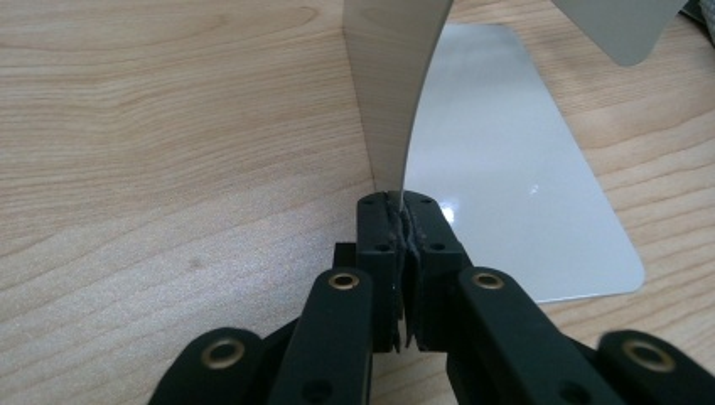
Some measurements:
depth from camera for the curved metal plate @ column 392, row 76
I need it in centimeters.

8.9 centimeters.

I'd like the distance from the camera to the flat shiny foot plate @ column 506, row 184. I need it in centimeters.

13.3 centimeters, roughly.

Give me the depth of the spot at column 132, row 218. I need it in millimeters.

Somewhere near 109 millimeters.

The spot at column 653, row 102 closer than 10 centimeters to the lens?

No

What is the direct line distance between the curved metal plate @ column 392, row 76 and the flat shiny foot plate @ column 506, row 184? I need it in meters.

Best guess: 0.067 meters.

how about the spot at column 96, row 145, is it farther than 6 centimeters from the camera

Yes

